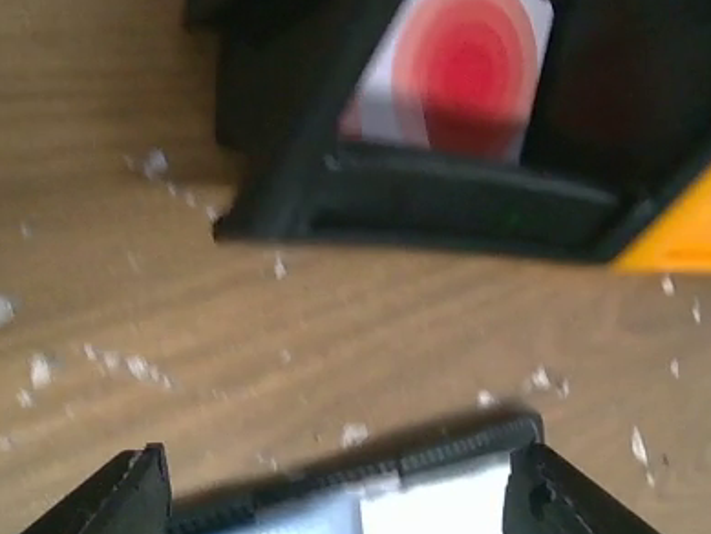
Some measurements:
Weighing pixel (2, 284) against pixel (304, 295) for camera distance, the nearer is pixel (2, 284).
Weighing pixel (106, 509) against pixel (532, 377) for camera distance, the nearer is pixel (106, 509).
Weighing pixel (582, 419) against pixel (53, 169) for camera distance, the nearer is pixel (53, 169).
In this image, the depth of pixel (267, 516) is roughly 16.9 cm.
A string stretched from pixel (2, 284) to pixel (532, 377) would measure 15.9 cm.
